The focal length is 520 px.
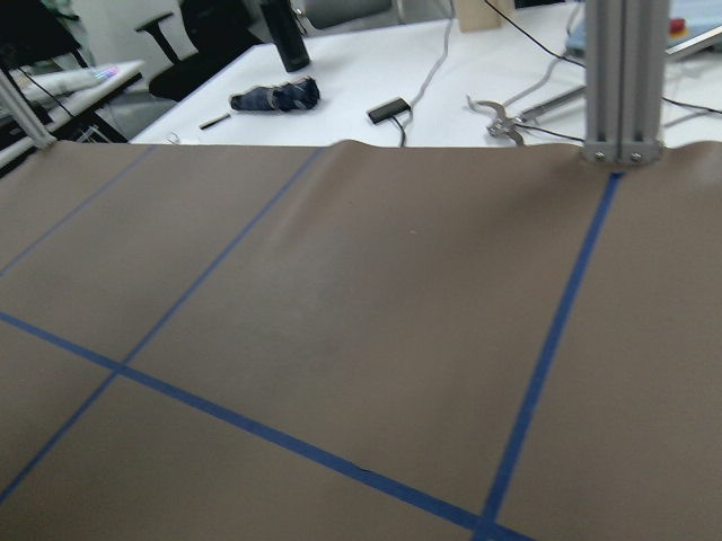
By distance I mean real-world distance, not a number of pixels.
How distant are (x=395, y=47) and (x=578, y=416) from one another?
1077mm

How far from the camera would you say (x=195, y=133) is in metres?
1.236

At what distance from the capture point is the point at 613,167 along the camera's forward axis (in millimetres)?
513

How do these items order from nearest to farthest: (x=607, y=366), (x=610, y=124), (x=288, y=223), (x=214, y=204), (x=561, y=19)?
(x=607, y=366), (x=610, y=124), (x=288, y=223), (x=214, y=204), (x=561, y=19)

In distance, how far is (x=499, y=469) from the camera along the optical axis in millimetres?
344

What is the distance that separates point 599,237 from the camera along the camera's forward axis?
458mm

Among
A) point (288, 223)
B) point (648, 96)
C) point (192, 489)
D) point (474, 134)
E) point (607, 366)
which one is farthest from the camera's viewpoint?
point (474, 134)

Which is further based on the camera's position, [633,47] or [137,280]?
[137,280]

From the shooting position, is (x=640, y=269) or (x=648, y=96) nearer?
(x=640, y=269)

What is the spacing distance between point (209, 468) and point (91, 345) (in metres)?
0.258

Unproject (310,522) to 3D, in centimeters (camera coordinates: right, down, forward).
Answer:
(-3.5, 17.6, 36.0)

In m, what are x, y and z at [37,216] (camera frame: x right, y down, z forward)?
(-0.565, -0.090, 0.907)

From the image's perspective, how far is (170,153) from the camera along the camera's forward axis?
914mm

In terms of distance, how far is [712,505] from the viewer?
0.291 meters

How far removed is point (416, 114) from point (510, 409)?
69.6 cm

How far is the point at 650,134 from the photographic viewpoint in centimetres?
48.0

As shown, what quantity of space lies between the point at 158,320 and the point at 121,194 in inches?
14.73

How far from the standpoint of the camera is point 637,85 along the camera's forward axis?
0.452 m

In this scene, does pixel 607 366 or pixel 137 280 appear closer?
pixel 607 366

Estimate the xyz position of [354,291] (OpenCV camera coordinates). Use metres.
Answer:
(-0.006, 0.022, 0.511)

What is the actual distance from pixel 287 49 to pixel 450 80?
0.489 meters

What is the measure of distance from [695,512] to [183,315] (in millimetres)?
484

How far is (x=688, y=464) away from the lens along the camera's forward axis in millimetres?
310
